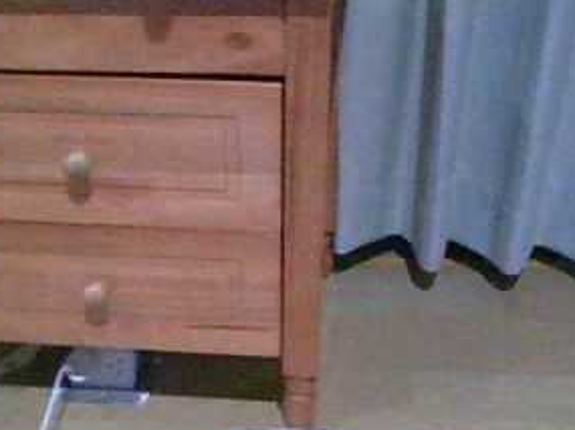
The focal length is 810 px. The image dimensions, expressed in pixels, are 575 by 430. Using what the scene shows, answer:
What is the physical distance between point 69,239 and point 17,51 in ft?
0.607

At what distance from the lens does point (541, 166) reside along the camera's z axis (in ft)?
3.337

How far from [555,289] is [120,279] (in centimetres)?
68.5

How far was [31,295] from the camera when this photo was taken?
84.1cm

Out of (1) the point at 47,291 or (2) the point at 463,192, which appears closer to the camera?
(1) the point at 47,291

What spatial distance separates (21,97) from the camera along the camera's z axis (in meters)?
0.754

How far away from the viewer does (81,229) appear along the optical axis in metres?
0.801

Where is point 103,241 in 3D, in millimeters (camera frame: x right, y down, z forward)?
(-182, 27, 803)

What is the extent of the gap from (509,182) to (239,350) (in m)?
0.424

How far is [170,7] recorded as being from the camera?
2.313 feet

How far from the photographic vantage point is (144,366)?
102.5 centimetres

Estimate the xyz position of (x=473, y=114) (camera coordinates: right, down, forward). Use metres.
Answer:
(0.234, -0.126, 1.030)

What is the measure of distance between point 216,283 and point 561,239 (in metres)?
0.513

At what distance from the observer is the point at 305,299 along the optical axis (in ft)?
2.708

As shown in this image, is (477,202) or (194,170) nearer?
(194,170)

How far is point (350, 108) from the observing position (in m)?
0.995

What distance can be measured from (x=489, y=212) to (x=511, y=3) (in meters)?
0.266

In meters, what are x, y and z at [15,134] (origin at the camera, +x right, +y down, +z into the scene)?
(-0.256, -0.075, 0.769)

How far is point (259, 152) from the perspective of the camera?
0.756 metres

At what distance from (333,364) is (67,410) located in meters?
0.342

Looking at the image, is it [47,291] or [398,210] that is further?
[398,210]
